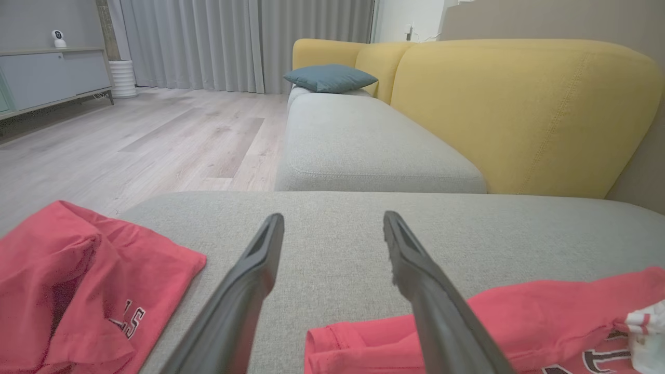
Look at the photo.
Checking the blue pillow @ (330, 78) against the surface at (193, 260), the one with less depth is the surface at (193, 260).
Of the surface at (589, 277) and the surface at (106, 107), the camera is closer to the surface at (589, 277).
The difference in camera distance, the surface at (316, 213) minus the surface at (142, 270), is 160 millimeters.
In this photo, of the surface at (379, 297) and the surface at (140, 174), the one closer to the camera is the surface at (379, 297).
